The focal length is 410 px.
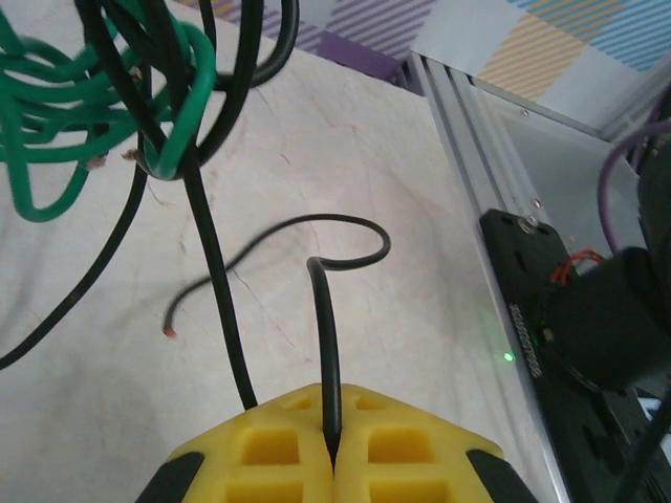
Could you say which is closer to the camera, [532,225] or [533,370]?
[533,370]

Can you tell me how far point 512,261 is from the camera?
265 millimetres

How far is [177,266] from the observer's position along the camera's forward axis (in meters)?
0.18

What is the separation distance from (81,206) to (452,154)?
266mm

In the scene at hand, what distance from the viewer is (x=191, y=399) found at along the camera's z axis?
150 mm

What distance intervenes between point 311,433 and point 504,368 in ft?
0.60

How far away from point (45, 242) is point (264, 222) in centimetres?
9.4

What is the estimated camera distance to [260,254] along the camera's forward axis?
0.20 m

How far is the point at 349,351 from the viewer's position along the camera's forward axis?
0.618ft

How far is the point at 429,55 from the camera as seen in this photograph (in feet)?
1.40

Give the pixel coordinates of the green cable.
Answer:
(203, 85)

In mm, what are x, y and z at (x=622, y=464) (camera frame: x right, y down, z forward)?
(146, 106, 203)

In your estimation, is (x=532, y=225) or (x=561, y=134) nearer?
(x=532, y=225)

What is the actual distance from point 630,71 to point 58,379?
58.5 centimetres

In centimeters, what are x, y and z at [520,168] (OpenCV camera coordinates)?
(17.0, -7.5, 36.4)

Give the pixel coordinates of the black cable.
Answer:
(326,346)

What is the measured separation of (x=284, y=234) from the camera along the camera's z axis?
213 millimetres

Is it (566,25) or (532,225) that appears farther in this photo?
(566,25)

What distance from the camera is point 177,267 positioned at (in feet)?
0.58
